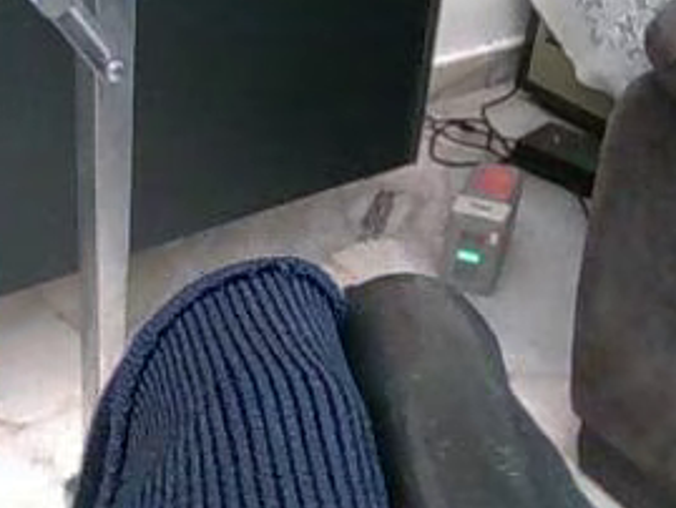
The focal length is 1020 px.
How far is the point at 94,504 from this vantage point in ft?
0.251

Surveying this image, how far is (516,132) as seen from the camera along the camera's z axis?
1.796 m

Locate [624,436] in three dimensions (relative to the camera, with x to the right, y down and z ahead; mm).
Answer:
(286, 187, 1097)

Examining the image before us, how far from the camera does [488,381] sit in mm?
82

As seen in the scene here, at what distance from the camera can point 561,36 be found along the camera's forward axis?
1746mm

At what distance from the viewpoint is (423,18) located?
3.831ft

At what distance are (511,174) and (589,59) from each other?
0.339 metres

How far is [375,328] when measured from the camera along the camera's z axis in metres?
0.087

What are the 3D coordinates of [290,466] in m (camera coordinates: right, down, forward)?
(-0.003, 0.014, 0.067)

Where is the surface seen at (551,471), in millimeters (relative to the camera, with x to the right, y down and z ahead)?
(15, 16, 78)

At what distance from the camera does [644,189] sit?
979 millimetres

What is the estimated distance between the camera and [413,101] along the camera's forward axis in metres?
1.235

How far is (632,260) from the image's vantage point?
3.335ft
